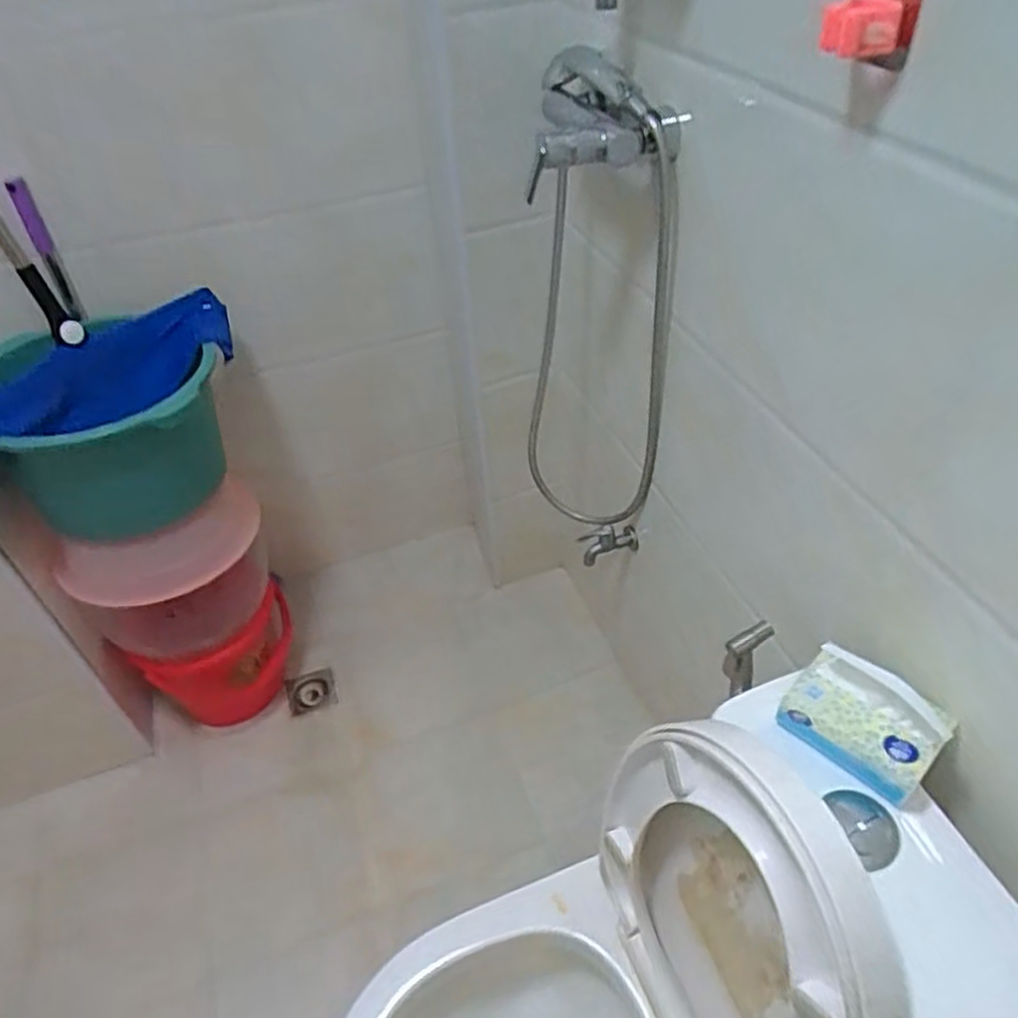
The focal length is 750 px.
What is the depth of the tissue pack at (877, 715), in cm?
72.2
